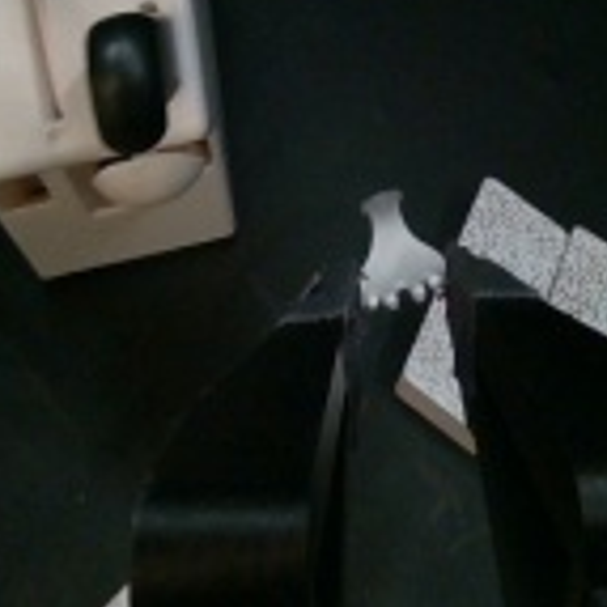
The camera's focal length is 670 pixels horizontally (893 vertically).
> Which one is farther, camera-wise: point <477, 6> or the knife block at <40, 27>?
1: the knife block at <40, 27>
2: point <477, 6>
2
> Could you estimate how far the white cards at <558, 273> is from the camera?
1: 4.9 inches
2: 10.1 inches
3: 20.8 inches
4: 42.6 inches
2
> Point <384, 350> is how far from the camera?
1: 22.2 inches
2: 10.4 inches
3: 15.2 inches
2
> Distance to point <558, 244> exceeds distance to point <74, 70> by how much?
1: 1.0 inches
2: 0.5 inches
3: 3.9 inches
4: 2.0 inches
3
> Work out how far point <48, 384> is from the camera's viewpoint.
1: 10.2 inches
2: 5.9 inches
1
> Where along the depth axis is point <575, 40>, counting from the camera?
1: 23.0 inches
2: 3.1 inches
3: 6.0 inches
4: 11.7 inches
4
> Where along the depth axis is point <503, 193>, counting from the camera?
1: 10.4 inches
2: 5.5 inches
1
